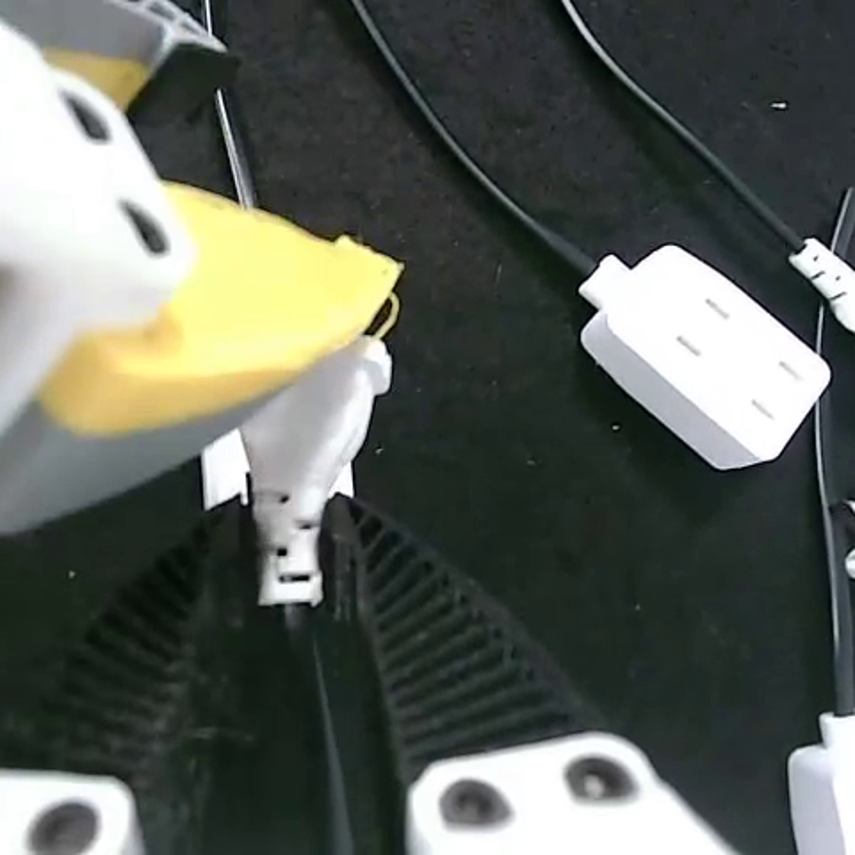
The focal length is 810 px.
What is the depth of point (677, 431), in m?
0.192
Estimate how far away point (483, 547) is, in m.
0.188
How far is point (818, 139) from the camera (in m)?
0.214
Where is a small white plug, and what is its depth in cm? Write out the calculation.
Position in the image: (679, 337)
Edge pixels: (596, 267), (792, 433)
Apparent size = sqrt((792 - 596)**2 + (433 - 267)**2) = 257 px
Actual size ~ 5.7 cm
Distance from the camera = focal length * actual size / apparent size = 810 * 5.7 / 257 = 18.0 cm
